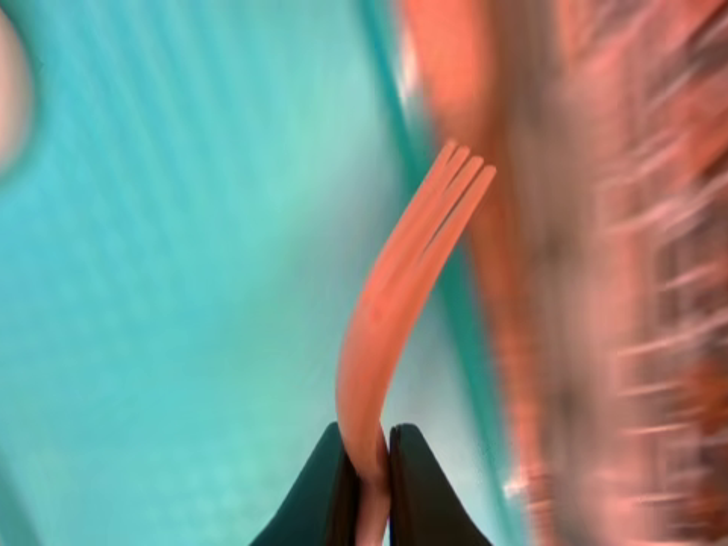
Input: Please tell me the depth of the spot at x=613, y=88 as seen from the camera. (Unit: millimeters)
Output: 178 millimeters.
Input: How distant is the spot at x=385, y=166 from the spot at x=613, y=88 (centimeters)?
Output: 9.3 centimeters.
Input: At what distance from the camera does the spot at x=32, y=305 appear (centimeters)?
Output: 26.9 centimeters.
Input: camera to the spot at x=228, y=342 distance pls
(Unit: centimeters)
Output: 25.2 centimeters.
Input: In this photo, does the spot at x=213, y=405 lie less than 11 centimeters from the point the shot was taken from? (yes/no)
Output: No.
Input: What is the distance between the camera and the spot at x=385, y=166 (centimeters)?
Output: 21.7 centimeters.
